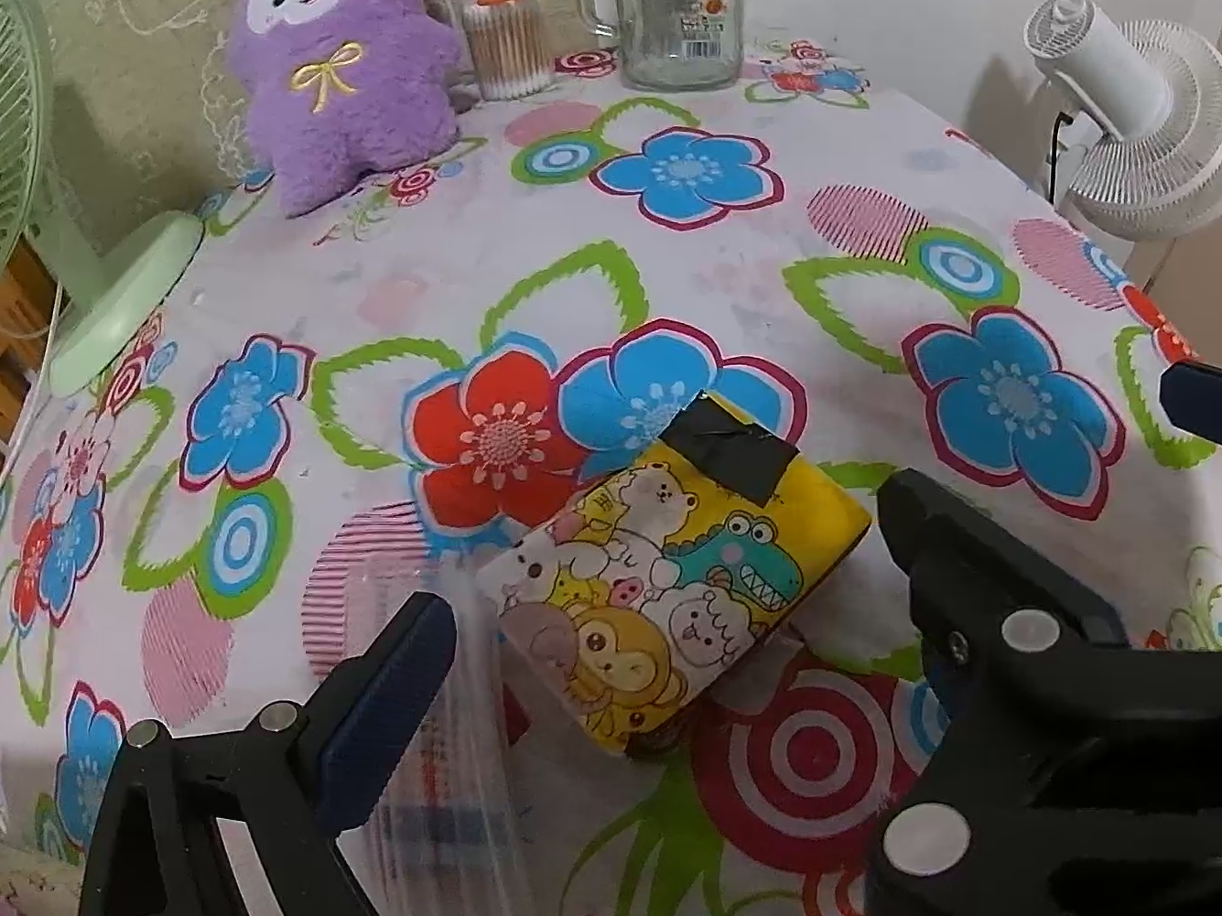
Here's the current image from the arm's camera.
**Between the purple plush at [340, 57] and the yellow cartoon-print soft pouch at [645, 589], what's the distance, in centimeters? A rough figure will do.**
about 31 centimeters

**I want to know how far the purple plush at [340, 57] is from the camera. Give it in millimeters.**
about 207 millimeters

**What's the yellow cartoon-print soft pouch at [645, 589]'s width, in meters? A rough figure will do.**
about 0.05 meters

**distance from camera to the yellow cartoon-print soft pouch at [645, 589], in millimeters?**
about 109 millimeters

